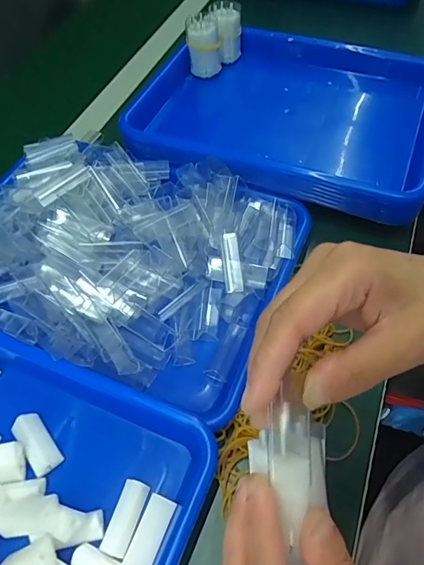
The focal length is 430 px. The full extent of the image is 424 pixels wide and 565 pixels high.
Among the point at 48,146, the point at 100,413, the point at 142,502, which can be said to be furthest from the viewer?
the point at 48,146

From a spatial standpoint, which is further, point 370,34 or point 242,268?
point 370,34

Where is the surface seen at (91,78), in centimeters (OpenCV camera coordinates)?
(-54.8, -93.1, 195.4)

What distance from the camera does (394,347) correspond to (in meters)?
0.195

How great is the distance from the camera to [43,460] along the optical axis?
0.321 m

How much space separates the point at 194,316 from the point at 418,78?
1.388 feet

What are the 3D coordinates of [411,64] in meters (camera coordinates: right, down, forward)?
(0.243, -0.266, 0.519)

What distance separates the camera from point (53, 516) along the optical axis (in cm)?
27.3

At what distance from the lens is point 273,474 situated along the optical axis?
20.2 centimetres

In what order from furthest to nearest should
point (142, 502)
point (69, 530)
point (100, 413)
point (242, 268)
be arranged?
point (242, 268), point (100, 413), point (142, 502), point (69, 530)

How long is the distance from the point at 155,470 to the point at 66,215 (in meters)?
0.233

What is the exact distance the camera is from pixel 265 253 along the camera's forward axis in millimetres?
388

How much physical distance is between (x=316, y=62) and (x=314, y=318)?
474mm

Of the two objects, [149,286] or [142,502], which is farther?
[149,286]

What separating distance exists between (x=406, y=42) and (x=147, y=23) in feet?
3.664

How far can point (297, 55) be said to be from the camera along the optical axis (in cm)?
54.8

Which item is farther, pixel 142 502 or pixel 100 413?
pixel 100 413

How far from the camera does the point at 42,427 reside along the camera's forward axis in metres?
0.339

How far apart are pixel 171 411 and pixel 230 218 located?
0.577 feet

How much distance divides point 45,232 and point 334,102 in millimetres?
382

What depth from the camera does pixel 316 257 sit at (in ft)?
0.691

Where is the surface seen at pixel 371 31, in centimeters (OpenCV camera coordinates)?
(30.1, -47.4, 80.2)

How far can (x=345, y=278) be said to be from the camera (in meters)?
0.189
